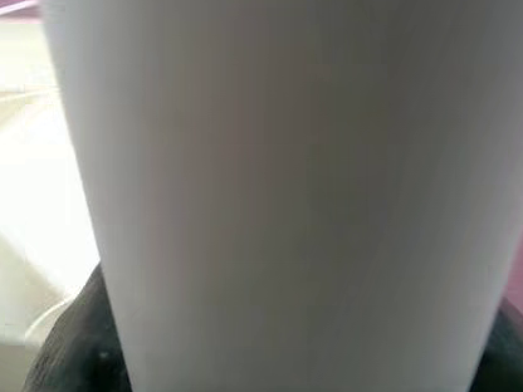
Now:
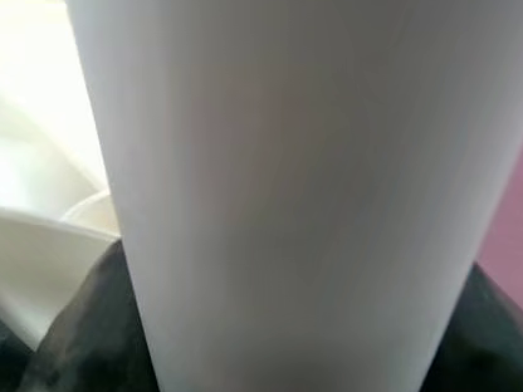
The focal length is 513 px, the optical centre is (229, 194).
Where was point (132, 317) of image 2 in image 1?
moved
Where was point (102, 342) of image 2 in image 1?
on the gripper
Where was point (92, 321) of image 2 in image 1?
on the gripper
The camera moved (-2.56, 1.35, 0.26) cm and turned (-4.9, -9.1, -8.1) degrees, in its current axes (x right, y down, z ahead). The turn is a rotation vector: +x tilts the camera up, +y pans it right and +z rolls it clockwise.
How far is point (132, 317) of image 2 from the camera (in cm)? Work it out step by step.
In image 1: it moved, so can't triangulate
Estimated depth: about 6.2 cm
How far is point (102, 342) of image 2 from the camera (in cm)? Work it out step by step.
In image 1: it moves with the camera, so can't triangulate
Estimated depth: about 5.9 cm
